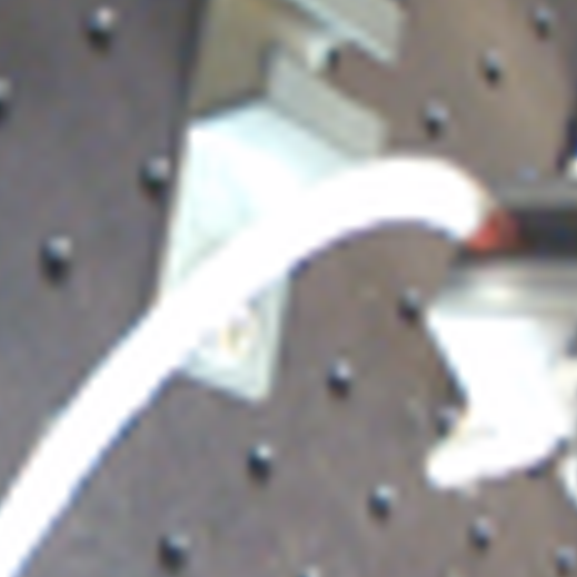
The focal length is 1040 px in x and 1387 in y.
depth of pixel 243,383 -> The camera is 8.2 inches from pixel 243,383.
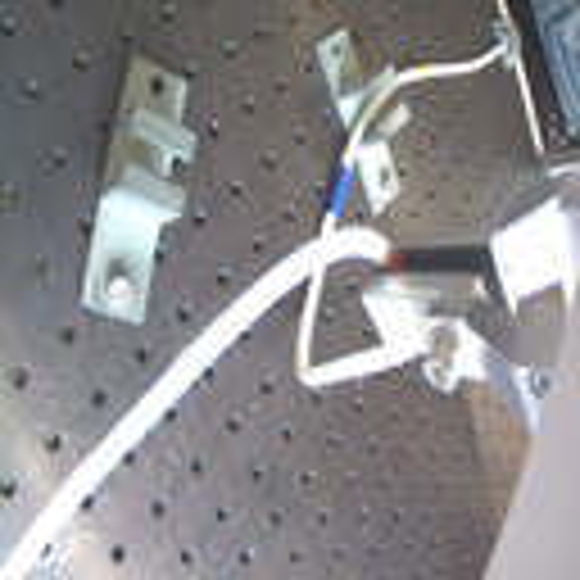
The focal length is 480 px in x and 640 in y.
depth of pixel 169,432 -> The camera is 8.2 inches from pixel 169,432.
